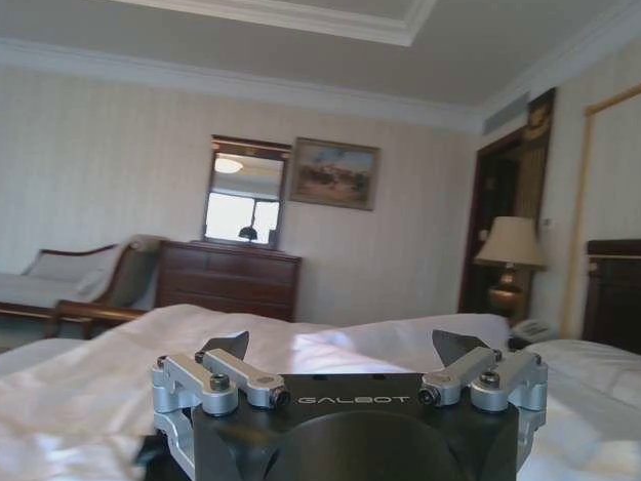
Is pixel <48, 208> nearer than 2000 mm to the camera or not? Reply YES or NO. NO
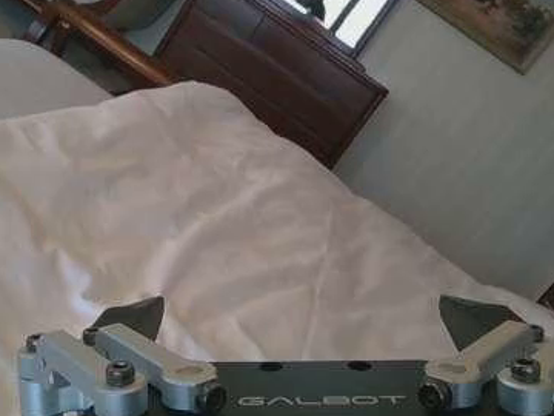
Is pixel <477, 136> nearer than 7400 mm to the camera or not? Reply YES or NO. YES
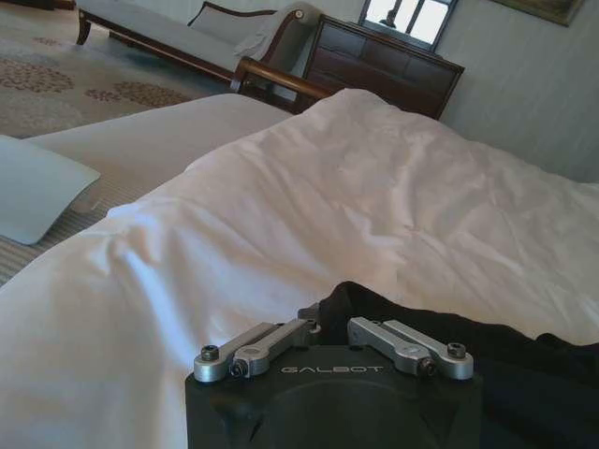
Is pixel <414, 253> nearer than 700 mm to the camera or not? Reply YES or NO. YES
